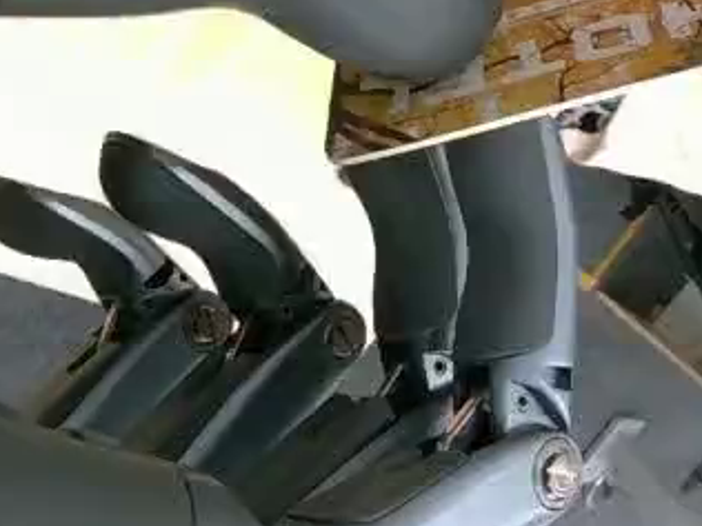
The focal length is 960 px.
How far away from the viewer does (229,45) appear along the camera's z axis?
438 mm

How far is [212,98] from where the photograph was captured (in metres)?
0.451

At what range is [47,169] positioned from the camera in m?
0.421

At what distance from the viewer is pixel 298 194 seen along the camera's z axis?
1.720 ft

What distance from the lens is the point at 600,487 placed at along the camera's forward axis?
378.0cm

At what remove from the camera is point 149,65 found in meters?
0.421
